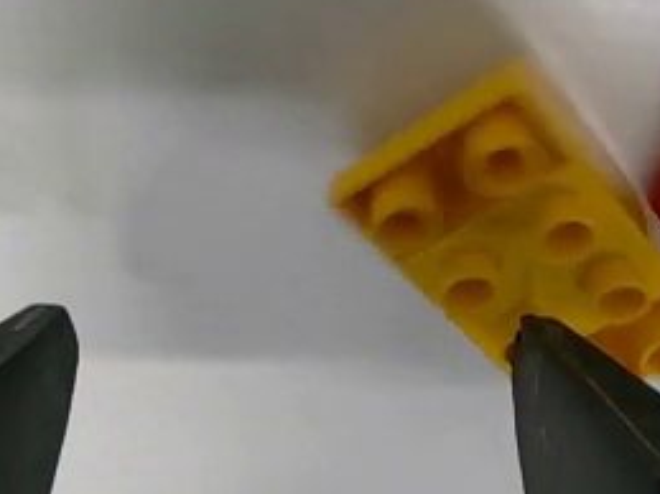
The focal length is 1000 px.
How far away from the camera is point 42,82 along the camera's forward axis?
14.6cm

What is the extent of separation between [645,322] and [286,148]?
2.52 inches

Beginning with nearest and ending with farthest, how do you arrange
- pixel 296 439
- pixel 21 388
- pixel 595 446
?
pixel 595 446, pixel 21 388, pixel 296 439

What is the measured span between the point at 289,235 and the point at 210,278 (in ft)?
0.055

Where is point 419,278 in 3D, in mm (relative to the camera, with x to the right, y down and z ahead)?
(13, 5, 151)

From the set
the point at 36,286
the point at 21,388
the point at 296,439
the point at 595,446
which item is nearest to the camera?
the point at 595,446

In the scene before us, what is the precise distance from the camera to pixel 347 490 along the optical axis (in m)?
0.214

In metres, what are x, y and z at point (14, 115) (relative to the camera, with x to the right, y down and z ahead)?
(-0.048, -0.020, 0.150)

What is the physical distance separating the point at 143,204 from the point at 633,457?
9.5 centimetres

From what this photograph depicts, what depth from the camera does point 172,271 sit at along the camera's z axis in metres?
0.171

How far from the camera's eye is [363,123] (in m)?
0.153

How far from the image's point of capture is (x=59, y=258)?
0.553 ft

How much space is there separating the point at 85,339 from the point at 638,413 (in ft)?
0.361

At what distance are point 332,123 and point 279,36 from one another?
0.67 inches

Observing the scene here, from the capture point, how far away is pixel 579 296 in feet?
0.509

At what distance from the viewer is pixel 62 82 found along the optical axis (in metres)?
0.146

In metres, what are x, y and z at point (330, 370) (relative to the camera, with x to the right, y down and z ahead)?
(0.000, 0.023, 0.189)

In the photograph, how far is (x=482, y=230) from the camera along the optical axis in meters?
0.147

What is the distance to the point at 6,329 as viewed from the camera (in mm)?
132

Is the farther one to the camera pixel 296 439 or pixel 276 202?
pixel 296 439

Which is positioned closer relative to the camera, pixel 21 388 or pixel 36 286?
pixel 21 388

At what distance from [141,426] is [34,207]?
57 millimetres
